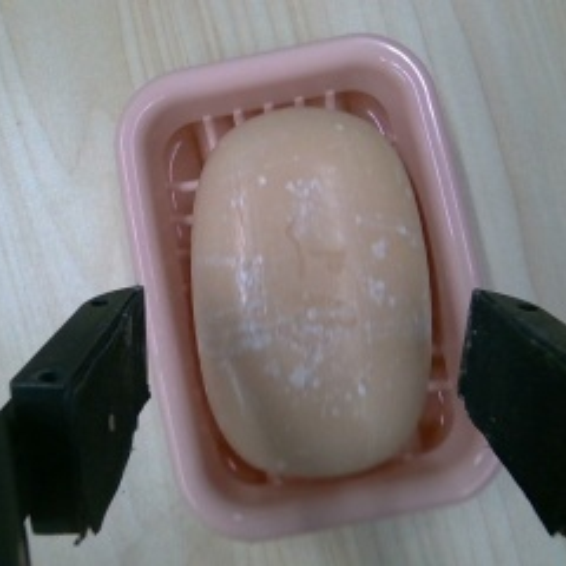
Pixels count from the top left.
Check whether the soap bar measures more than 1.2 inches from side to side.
Yes.

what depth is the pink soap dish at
The pink soap dish sits about 5.3 inches away.

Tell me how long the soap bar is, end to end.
It comes to about 3.5 inches.

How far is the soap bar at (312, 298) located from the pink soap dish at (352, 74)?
Approximately 2.5 inches.

